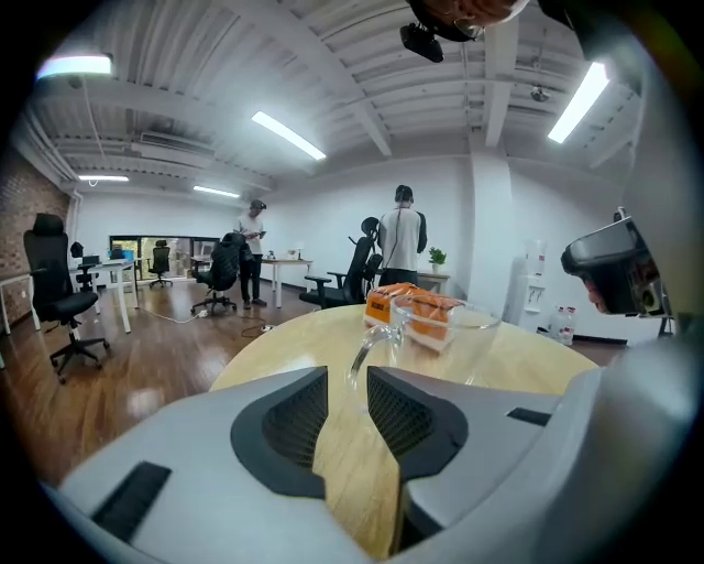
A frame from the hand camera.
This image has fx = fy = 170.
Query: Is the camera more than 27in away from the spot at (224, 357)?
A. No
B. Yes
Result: B.
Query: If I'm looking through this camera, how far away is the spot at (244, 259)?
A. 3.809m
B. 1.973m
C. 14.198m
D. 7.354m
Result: B.
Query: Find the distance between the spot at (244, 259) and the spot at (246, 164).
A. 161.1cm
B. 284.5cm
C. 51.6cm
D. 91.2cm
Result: B.
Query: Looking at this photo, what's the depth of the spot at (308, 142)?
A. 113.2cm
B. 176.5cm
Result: B.
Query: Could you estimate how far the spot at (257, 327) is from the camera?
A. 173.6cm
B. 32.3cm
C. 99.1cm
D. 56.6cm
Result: A.
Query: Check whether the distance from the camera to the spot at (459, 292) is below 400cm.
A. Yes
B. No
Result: A.
